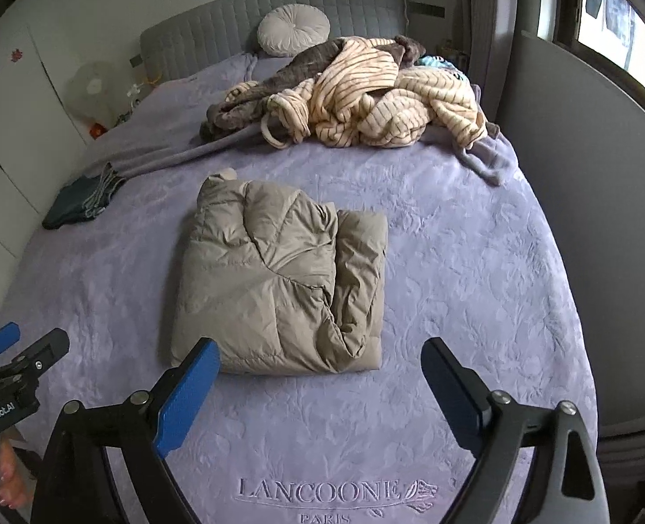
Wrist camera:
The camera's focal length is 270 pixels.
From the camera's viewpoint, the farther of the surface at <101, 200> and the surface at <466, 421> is the surface at <101, 200>.
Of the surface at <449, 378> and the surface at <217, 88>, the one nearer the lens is the surface at <449, 378>.
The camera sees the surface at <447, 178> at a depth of 52 centimeters.
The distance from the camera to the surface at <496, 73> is 88 centimeters.
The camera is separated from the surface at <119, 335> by 41 centimeters.
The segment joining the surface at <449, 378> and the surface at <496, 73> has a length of 148 centimeters.
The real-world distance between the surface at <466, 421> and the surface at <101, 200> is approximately 100 centimeters.
